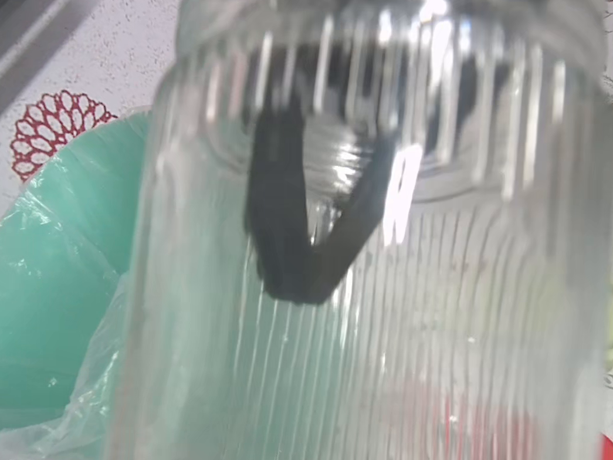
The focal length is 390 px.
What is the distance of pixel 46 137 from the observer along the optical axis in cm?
52.5

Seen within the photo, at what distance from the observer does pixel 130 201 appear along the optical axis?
13.66 inches

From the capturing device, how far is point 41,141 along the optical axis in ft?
1.709

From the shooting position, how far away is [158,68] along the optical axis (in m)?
0.666

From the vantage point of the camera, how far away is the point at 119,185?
13.42 inches

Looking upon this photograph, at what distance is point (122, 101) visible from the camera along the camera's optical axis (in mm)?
610

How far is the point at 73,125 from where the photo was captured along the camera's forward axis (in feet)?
1.809

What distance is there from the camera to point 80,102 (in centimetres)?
56.1

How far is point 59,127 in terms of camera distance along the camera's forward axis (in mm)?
539

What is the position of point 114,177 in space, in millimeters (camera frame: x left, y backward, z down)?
(160, -338, -40)
